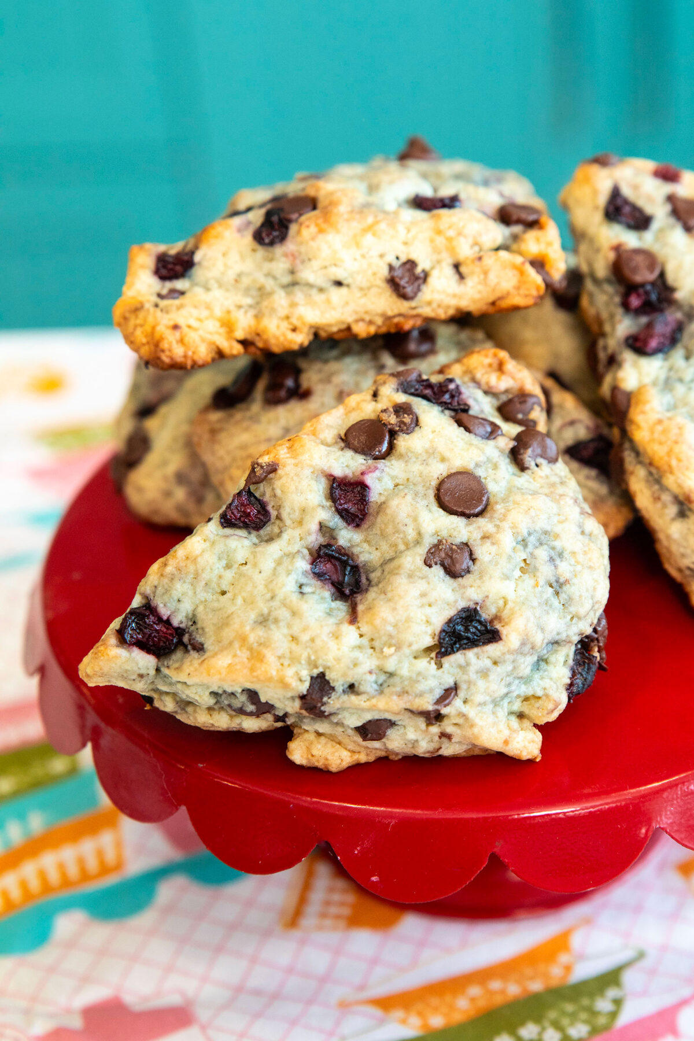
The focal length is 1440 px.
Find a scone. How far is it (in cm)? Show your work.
Pixel: (384, 582)
Endpoints: (88, 682), (584, 503)
Size in the image = sqrt((584 - 88)^2 + (682 - 503)^2) = 527 px
Actual size ≈ 9.5 cm
Distance from the camera = focal length * actual size / size in the image = 1440 * 9.5 / 527 = 26.0 cm
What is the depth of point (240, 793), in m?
0.257
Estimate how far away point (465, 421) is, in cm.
27.4
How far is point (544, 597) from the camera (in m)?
0.258
